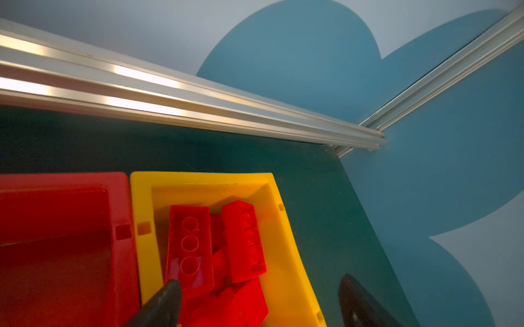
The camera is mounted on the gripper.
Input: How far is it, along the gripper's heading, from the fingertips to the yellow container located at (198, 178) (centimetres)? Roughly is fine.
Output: 6 cm.
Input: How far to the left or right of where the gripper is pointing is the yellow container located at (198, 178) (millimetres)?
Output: 43 mm to the left.
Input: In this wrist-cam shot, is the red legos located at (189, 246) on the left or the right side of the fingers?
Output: Left.
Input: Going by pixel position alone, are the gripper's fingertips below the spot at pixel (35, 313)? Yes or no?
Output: No.
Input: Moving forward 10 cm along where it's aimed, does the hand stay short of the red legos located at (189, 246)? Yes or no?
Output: No.
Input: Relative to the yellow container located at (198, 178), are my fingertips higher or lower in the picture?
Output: Lower.
